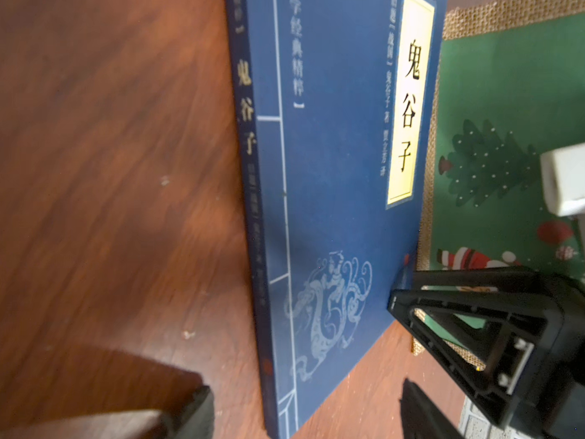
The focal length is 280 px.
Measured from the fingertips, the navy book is 11.5 centimeters away.
